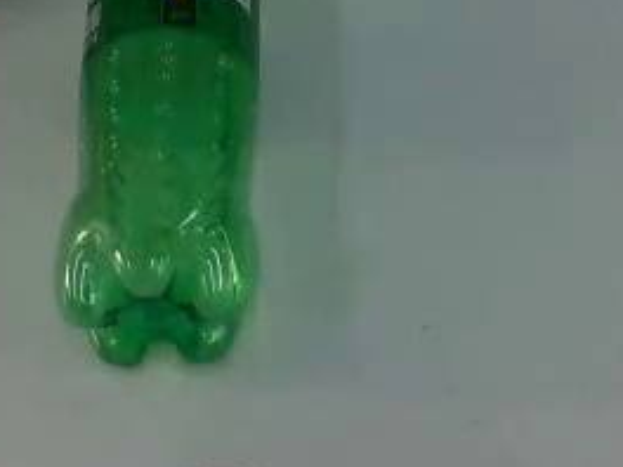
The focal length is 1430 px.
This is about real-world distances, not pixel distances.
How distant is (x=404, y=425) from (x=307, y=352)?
0.129 ft

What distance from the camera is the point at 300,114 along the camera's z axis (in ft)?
1.715

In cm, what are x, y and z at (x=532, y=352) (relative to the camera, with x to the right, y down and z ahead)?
(7.0, 3.8, 46.3)

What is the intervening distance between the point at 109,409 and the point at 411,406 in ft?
0.308

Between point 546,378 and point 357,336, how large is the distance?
0.061 meters

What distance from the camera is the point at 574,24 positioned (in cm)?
55.3

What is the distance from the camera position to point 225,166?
17.69 inches

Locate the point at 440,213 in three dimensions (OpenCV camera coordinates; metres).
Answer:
(0.044, -0.007, 0.496)

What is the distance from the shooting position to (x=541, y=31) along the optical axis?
0.550 m

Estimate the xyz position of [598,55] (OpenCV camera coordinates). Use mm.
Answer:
(108, -67, 543)

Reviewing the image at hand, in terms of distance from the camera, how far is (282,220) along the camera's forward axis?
49.4cm

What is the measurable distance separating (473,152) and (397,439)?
0.394 ft

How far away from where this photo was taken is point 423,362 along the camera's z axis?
0.460m

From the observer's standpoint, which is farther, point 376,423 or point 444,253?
point 444,253

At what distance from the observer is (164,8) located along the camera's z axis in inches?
18.52

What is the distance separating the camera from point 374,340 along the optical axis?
18.28 inches

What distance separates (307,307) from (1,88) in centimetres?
15.0

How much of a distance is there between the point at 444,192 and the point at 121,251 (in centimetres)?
13.0

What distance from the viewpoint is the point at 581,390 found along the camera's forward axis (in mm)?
455
